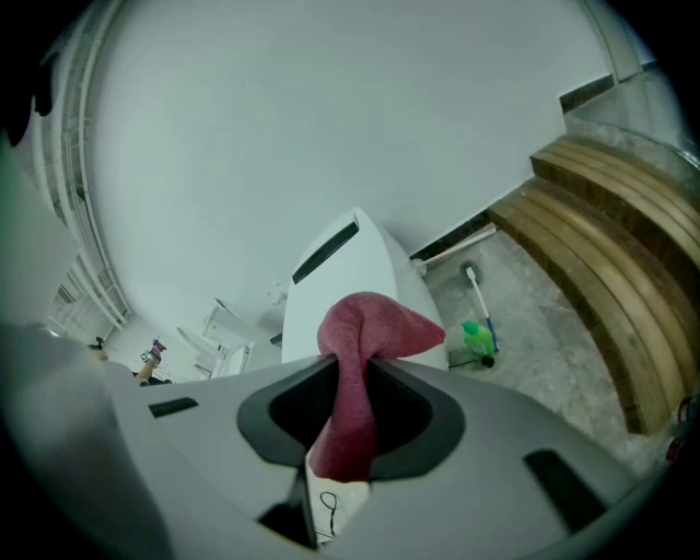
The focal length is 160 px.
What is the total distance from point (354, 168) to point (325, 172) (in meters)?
0.12

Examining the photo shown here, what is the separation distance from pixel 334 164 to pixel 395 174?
244 mm

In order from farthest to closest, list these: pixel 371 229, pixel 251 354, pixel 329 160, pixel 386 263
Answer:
pixel 251 354 > pixel 329 160 > pixel 371 229 > pixel 386 263

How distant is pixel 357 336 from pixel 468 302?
2.159ft

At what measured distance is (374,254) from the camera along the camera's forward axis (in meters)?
0.35

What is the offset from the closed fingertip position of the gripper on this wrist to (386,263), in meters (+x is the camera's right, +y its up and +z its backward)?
(0.074, 0.081, -0.205)

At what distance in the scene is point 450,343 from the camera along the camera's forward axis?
1.774ft

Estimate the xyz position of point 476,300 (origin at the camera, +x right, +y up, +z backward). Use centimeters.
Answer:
(48.9, -8.8, -55.6)

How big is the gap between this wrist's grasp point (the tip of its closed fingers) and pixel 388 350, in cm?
3.3

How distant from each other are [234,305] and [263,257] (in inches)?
26.36

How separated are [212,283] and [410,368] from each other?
1471 mm

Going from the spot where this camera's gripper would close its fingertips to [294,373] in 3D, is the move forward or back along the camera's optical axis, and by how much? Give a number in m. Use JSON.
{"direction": "back", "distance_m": 0.031}

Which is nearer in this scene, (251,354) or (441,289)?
(441,289)

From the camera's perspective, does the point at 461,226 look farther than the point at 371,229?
Yes

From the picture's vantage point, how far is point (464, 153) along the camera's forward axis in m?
0.49

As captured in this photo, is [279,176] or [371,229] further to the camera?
[279,176]

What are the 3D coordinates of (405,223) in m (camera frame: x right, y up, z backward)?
(0.247, 0.250, -0.723)

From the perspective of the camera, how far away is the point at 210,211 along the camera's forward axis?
0.69 m

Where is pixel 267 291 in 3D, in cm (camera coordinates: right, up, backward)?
(-58.1, -9.5, -106.5)

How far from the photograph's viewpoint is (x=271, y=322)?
132.6 cm

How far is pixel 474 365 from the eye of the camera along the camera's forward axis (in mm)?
427

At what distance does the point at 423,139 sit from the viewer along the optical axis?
483 millimetres

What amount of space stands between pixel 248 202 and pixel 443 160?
0.87 meters

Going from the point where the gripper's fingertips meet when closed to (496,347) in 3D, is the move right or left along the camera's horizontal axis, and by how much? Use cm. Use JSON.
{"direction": "right", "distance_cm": 47.1}

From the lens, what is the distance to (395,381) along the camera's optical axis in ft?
0.24

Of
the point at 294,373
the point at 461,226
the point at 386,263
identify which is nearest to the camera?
the point at 294,373

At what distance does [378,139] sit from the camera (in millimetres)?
499
